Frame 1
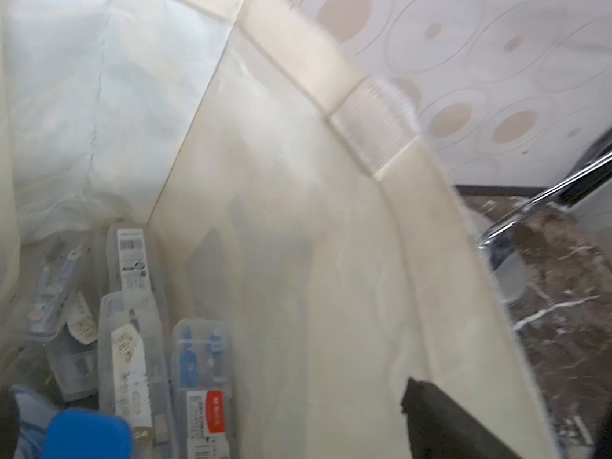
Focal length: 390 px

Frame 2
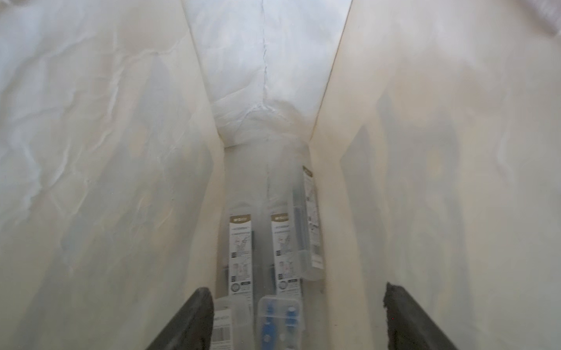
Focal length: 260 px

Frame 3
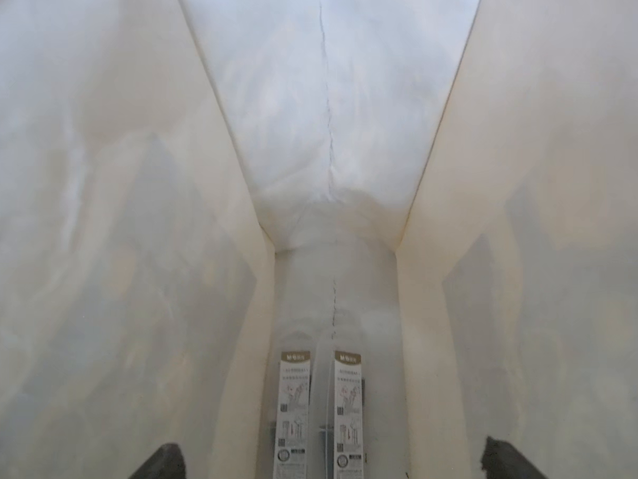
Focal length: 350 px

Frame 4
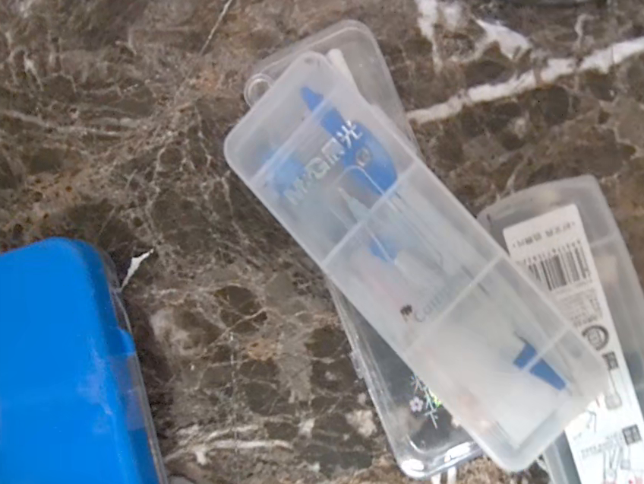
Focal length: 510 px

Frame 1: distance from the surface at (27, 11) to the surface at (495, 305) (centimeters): 24.0
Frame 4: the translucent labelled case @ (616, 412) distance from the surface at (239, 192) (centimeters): 14.6
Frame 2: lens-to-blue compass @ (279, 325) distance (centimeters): 26.1
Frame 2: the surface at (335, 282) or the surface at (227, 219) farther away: surface at (227, 219)
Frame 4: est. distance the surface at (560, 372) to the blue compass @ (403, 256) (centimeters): 5.3
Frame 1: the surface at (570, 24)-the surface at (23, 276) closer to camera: surface at (23, 276)
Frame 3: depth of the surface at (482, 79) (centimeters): 16.1
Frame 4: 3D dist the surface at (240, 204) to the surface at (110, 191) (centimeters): 4.8
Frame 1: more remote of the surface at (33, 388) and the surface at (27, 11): surface at (33, 388)
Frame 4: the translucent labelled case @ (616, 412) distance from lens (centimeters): 13.6
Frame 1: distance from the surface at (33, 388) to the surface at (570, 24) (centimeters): 64.1
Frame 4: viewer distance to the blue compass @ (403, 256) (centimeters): 14.4
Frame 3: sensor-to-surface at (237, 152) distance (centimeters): 22.4
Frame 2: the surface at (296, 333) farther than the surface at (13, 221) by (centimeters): 16.5
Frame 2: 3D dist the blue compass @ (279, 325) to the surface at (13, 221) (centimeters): 22.4
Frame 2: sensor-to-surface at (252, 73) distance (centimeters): 26.0
